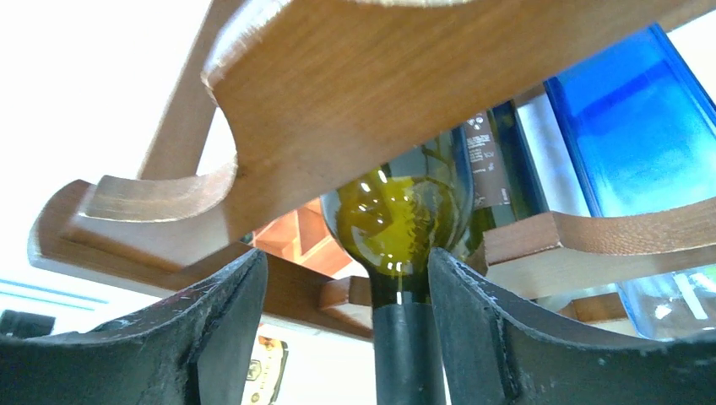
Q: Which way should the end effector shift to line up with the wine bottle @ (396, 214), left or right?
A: Right
